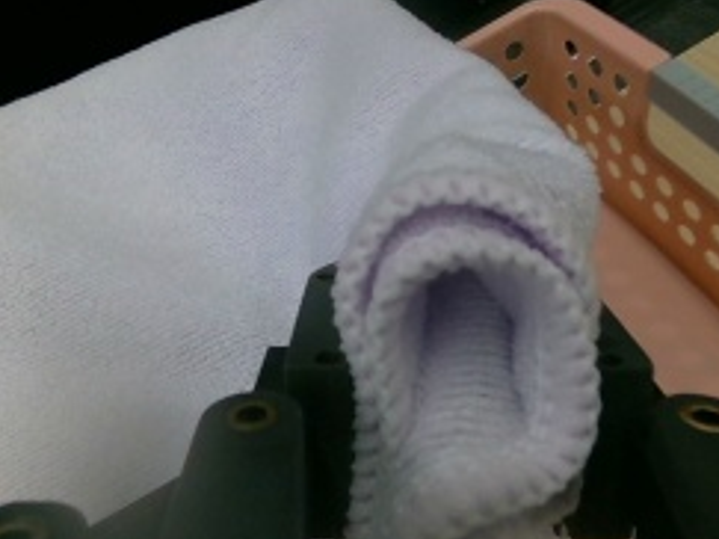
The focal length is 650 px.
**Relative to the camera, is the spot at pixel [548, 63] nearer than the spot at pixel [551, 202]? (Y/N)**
N

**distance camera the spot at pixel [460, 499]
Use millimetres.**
70 mm

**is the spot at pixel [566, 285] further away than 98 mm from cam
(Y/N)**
N

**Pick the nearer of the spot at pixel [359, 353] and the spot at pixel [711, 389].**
The spot at pixel [359, 353]

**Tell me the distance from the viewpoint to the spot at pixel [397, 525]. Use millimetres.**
74 mm

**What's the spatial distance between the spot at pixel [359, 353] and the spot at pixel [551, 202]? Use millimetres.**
29 mm

